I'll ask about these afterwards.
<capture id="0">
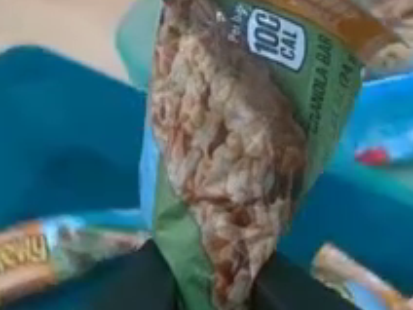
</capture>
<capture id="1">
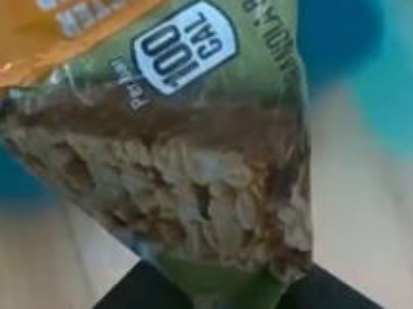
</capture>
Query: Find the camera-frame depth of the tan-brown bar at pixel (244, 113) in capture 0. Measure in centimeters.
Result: ~9.0 cm.
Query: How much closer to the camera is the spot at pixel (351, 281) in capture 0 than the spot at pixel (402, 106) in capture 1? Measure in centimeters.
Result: 6.5 cm.
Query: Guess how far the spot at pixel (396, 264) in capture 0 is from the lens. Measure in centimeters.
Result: ~25.5 cm.
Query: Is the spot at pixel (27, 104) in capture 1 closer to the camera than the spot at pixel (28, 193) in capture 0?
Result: Yep.
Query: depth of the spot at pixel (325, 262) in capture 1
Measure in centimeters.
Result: ~28.7 cm.
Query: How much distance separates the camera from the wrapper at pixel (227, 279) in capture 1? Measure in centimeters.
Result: ~8.5 cm.
